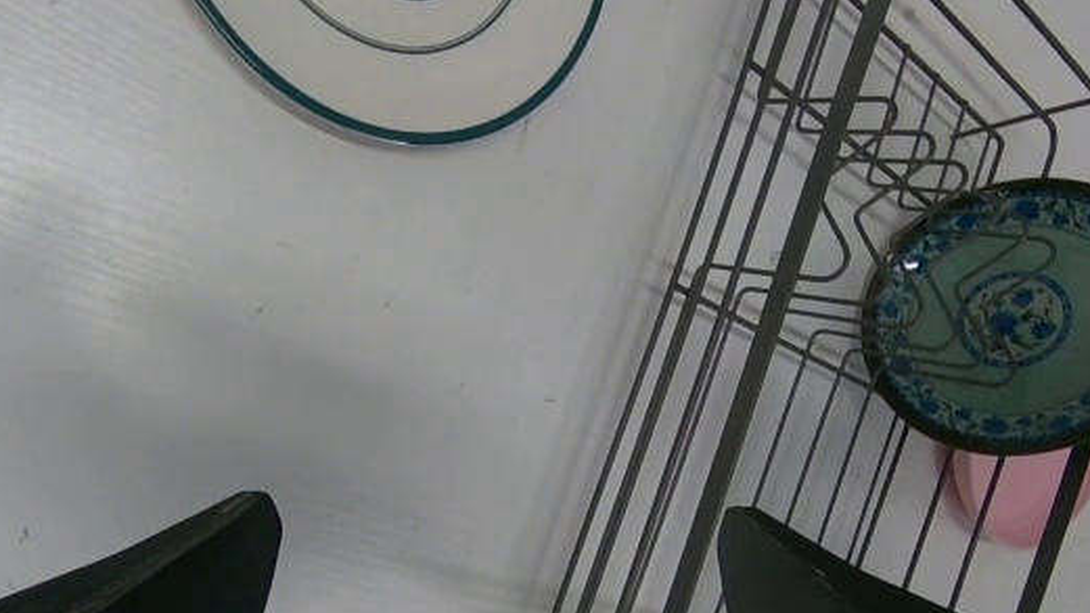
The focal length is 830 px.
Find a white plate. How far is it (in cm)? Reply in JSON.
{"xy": [413, 28], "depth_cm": 30.9}
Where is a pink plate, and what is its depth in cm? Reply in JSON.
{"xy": [1026, 488], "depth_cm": 60.0}
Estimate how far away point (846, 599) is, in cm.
9.6
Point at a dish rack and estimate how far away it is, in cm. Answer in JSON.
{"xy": [877, 103], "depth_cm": 45.4}
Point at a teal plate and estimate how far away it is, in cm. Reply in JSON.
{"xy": [980, 310], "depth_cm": 44.1}
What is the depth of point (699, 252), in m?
0.406
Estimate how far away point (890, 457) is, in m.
0.514
